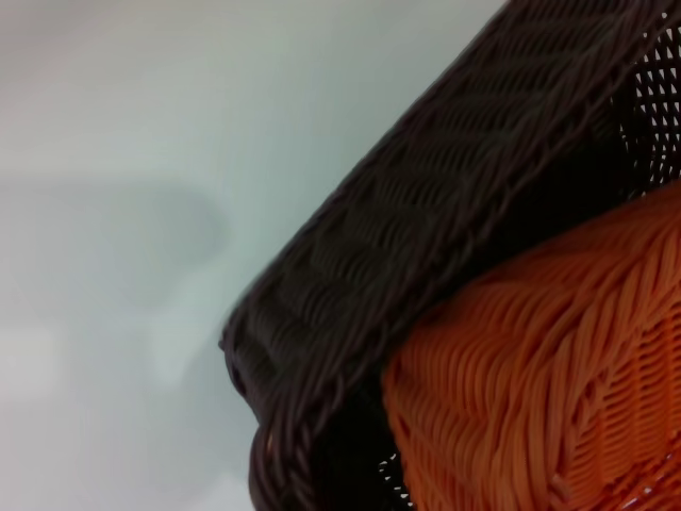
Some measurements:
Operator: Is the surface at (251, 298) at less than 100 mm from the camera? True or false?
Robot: false
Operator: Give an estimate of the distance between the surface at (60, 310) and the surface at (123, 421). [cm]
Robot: 5.7 cm
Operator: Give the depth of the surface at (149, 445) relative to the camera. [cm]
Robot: Around 27.7 cm.
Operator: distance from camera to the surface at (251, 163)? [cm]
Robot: 26.1 cm.
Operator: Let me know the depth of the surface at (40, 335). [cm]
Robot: The depth is 23.7 cm.
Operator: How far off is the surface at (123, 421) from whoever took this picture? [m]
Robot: The depth is 0.266 m.
